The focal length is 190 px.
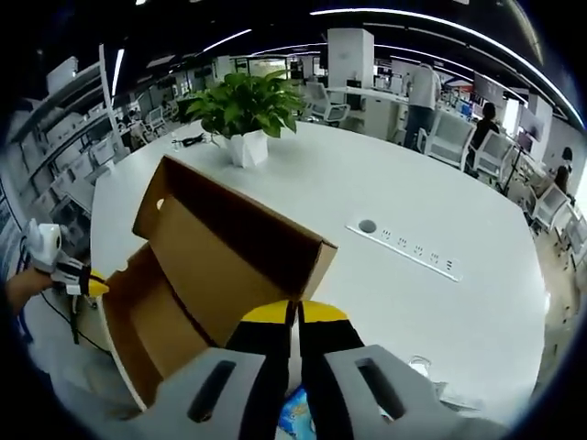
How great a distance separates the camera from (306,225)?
0.424 metres

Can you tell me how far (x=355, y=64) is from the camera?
379.0 centimetres

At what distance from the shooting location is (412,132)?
2.016 meters

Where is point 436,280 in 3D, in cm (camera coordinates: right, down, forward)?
(27.8, 12.6, 28.9)

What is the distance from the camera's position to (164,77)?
407.6 cm

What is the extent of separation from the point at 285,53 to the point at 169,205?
22.841ft

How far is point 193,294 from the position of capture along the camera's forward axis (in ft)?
0.643

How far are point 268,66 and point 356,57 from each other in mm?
3056

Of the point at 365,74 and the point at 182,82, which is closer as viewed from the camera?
the point at 365,74

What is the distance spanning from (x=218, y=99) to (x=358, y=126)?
3464 mm

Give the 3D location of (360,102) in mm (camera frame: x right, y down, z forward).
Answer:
(1592, -2746, 3845)

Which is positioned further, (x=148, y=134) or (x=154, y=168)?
(x=148, y=134)

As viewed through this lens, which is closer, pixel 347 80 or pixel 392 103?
pixel 392 103

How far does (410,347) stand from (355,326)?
0.343 feet

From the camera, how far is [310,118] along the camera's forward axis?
264.7 centimetres

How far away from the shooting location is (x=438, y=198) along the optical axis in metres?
0.470

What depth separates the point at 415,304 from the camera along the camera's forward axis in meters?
0.264

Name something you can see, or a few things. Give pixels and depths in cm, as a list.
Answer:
- lid (230, 267): 18.4 cm
